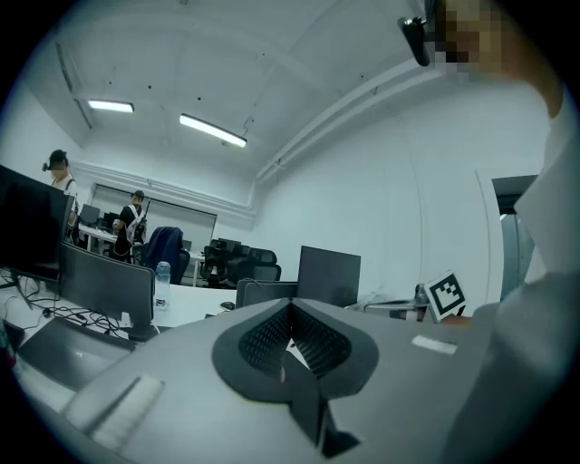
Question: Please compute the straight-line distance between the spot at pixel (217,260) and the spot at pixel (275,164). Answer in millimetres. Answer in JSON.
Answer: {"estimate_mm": 2193}

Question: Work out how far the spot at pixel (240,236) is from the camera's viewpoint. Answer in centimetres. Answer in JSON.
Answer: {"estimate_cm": 355.1}

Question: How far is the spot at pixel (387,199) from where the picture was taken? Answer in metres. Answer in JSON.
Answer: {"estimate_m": 1.073}

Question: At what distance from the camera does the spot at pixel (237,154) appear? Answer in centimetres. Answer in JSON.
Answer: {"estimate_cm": 301.5}

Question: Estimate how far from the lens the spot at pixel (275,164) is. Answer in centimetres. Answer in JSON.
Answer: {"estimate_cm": 254.9}

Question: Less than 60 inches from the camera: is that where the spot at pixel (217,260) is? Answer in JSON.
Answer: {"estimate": false}

